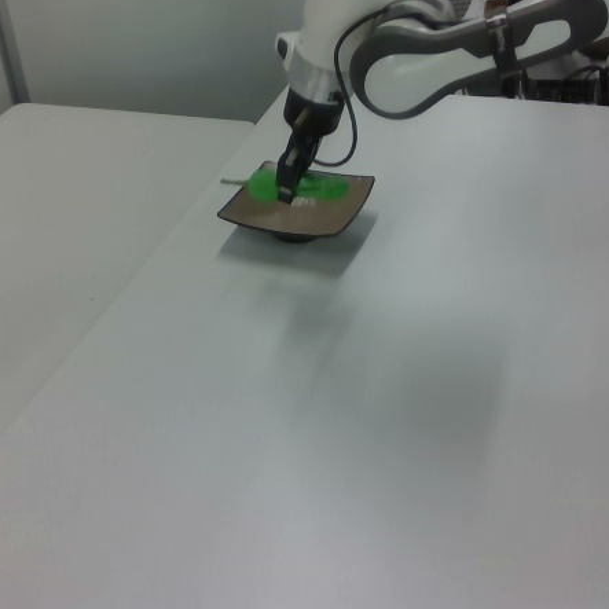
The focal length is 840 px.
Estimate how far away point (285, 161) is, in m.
1.081
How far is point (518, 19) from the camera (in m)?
0.831
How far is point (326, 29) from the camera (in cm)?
95.9
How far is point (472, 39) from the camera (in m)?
0.850
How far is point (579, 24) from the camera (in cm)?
82.3
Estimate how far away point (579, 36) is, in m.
0.831
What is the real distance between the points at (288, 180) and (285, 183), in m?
0.005
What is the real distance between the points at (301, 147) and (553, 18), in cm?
35.6
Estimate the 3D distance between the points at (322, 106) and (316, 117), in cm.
1.5
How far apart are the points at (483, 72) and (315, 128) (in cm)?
25.2
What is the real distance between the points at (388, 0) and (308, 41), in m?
0.103
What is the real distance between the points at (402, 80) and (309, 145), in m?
0.238
